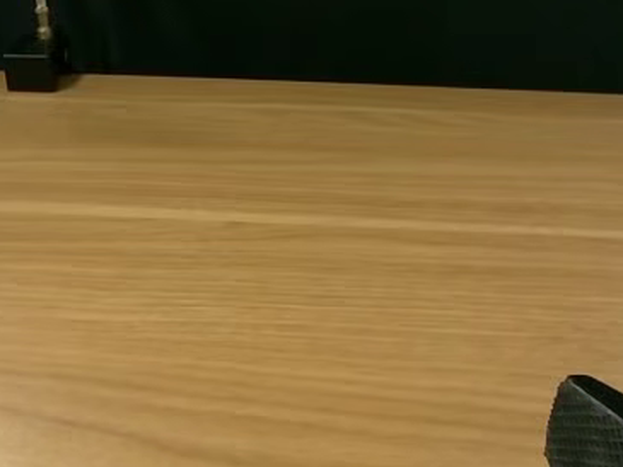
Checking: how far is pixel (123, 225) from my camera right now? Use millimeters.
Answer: 404
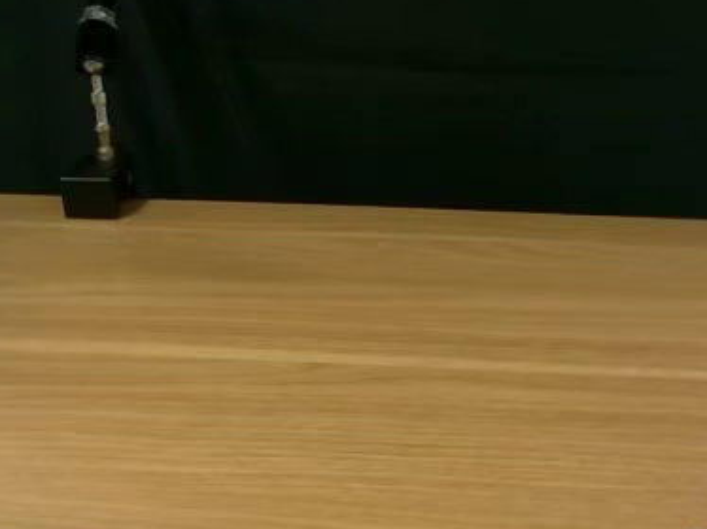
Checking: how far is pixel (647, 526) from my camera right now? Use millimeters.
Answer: 314
